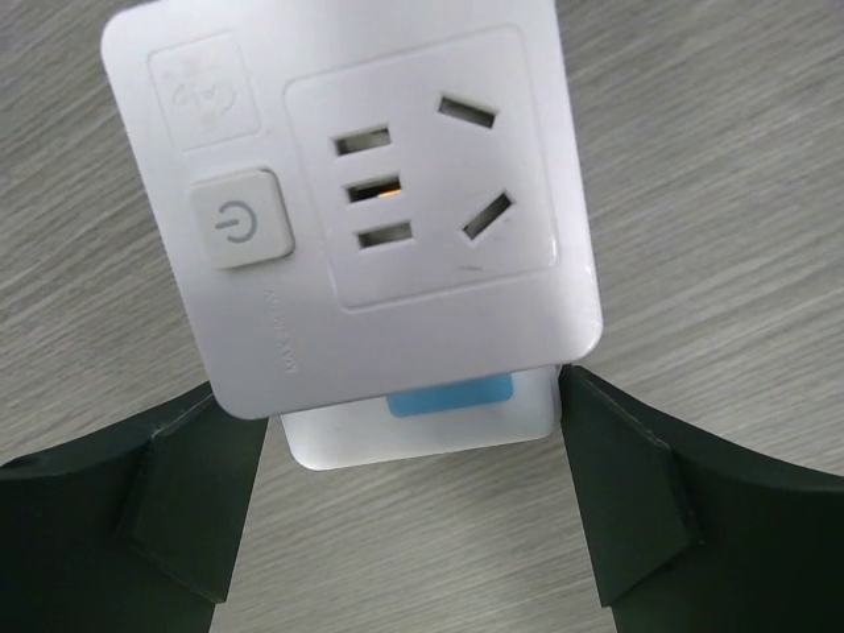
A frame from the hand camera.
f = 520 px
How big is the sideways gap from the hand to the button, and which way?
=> left 2.2 cm
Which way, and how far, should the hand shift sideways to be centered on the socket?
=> right 0.3 cm
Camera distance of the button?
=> ~8.0 cm
